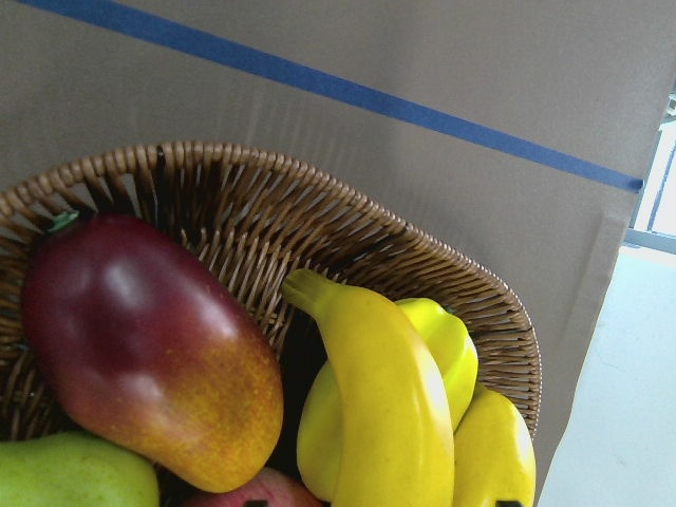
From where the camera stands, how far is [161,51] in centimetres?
18.8

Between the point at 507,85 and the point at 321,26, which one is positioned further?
the point at 507,85

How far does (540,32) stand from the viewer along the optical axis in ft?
0.886

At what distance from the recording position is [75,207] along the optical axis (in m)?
0.159

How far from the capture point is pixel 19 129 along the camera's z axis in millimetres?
174

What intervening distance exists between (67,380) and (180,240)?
0.229 feet

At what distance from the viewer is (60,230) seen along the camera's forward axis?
0.506 feet

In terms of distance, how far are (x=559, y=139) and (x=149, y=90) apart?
23.4 cm

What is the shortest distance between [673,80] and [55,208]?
0.380m

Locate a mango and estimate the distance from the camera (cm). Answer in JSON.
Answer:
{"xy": [138, 349], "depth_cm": 15.2}

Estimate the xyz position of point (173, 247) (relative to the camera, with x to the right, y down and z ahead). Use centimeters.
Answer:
(-5.6, -0.1, 16.5)

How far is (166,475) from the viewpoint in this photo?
0.190 metres

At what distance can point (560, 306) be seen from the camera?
1.109 ft

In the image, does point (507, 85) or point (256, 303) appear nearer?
point (256, 303)

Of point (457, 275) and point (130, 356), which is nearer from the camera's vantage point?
point (130, 356)

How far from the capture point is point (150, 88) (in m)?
0.190

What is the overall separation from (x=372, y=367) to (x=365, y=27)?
152mm

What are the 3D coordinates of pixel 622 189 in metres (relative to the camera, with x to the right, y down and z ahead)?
(0.197, -0.043, 0.337)
